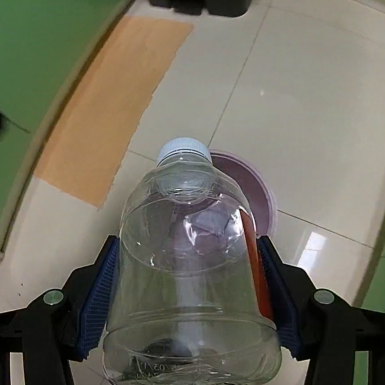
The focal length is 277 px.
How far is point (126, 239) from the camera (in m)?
0.105
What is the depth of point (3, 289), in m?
0.686
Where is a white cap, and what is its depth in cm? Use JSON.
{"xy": [184, 146], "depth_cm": 14.6}
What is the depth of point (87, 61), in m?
0.791
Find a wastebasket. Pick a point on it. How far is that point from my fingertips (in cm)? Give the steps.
Where the fingertips would meet: pixel (191, 251), depth ≈ 12.9 cm
Wastebasket: pixel (261, 194), depth ≈ 42.1 cm
Ahead = object depth - fingertip depth = 42.1 - 12.9 = 29.2 cm
Right of the fingertips ≈ 11.1 cm
Down from the fingertips ≈ -0.6 cm
Total distance = √(ahead² + right² + down²) = √(29.2² + 11.1² + (-0.6)²) = 31.2 cm
